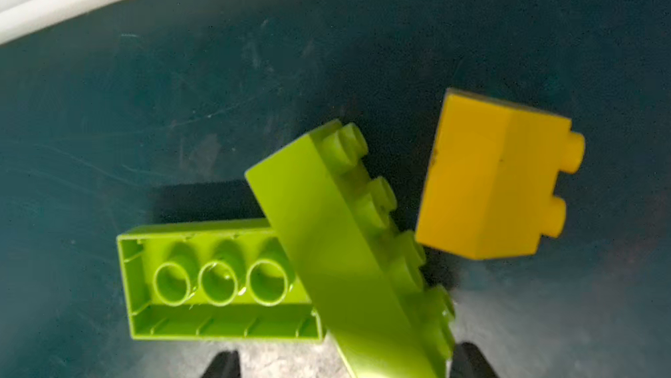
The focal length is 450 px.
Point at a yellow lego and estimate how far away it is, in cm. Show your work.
Pixel: (501, 146)
Endpoints: (482, 258), (519, 105)
Size in the image = √((519 − 482)² + (258 − 105)²) = 157 px
Actual size ≈ 3.2 cm
Distance from the camera = focal length × actual size ÷ size in the image = 450 × 3.2 ÷ 157 = 9.2 cm
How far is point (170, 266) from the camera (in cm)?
13.8
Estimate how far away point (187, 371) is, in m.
0.15
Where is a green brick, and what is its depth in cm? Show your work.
Pixel: (208, 277)
Endpoints: (217, 222), (223, 339)
Size in the image = √((223 − 217)² + (339 − 222)²) = 117 px
Actual size ≈ 3.3 cm
Distance from the camera = focal length × actual size ÷ size in the image = 450 × 3.3 ÷ 117 = 12.7 cm
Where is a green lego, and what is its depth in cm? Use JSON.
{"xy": [386, 316], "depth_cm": 10.2}
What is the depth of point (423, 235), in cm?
9.9
